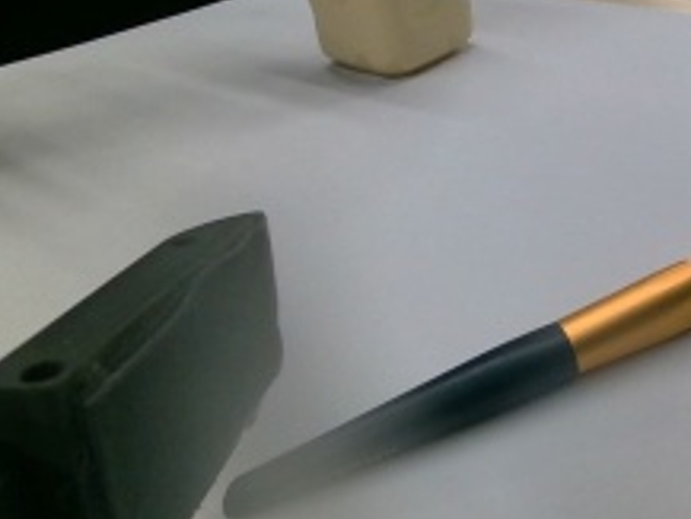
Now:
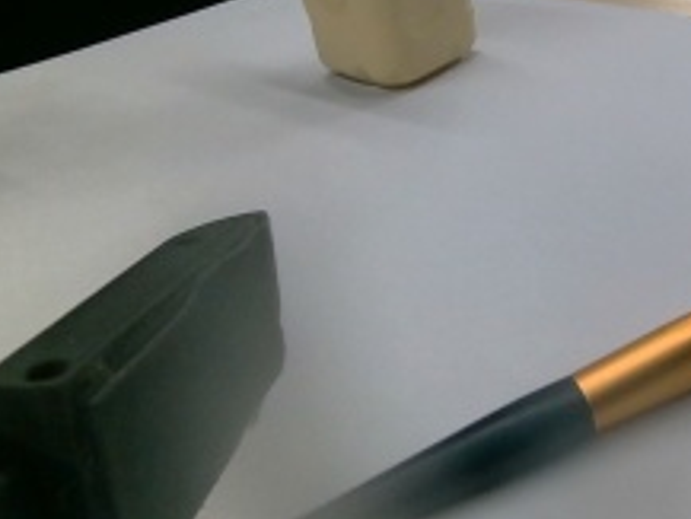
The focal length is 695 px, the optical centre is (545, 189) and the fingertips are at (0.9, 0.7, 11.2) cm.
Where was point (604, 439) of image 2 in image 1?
[585, 381]
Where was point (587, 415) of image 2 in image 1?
[571, 357]
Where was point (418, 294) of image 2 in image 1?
[413, 259]
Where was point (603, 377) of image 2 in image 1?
[587, 323]
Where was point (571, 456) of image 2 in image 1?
[552, 397]
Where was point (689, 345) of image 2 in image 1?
[668, 295]
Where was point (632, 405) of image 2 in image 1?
[612, 351]
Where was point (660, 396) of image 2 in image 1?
[639, 343]
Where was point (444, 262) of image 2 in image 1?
[438, 231]
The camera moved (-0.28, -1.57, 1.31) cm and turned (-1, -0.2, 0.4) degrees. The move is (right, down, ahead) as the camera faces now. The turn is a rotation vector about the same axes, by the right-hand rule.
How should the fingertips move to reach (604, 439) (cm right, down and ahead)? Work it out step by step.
Match in image 1: (585, 381)
Lens distortion: small
Corrected for the turn = (585, 381) rotated by (1, 0.2, -0.4) degrees = (589, 368)
Parallax in y = 368 - 439 = -71 px
Pixels from centre = 368 - 189 = 179 px
Depth = (focal length × move down - pixels from centre × move ahead) / parallax = (695 × (-1.57) - 179 × 1.31) / (-71) = (-1091.15 - 234.49) / (-71) = -1325.64 / (-71) = 18.7 cm
Right of the camera = (x - centre x) × depth / focal length = (604 - 545) × 18.7 / 695 = 1.6 cm
Down from the camera = (y - centre y) × depth / focal length = (439 - 189) × 18.7 / 695 = 6.7 cm
Offset = (right, down, depth) - fingertips = (1.6, 6.7, 18.7) - (0.9, 0.7, 11.2) = (0.7, 6.0, 7.5) cm
Between the fingers? no
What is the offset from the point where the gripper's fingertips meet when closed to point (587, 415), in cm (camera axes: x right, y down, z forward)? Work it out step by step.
Match in image 1: (571, 357)
Lens distortion: small
Corrected for the turn = (571, 357) rotated by (1, 0.2, -0.4) degrees = (574, 344)
Parallax in y = 344 - 415 = -71 px
Pixels from centre = 344 - 189 = 155 px
Depth = (focal length × move down - pixels from centre × move ahead) / parallax = (695 × (-1.57) - 155 × 1.31) / (-71) = (-1091.15 - 203.05) / (-71) = -1294.2 / (-71) = 18.2 cm
Right of the camera = (x - centre x) × depth / focal length = (587 - 545) × 18.2 / 695 = 1.1 cm
Down from the camera = (y - centre y) × depth / focal length = (415 - 189) × 18.2 / 695 = 5.9 cm
Offset = (right, down, depth) - fingertips = (1.1, 5.9, 18.2) - (0.9, 0.7, 11.2) = (0.2, 5.2, 7.0) cm
Between the fingers? no
